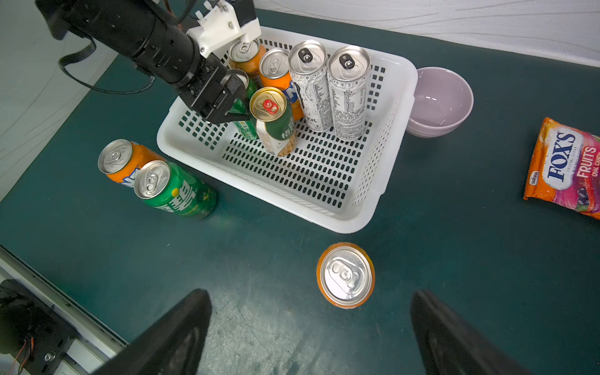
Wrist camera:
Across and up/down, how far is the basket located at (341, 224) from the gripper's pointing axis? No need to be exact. 41 millimeters to the right / 66 millimeters down
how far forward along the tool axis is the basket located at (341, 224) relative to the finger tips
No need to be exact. ~144 millimeters
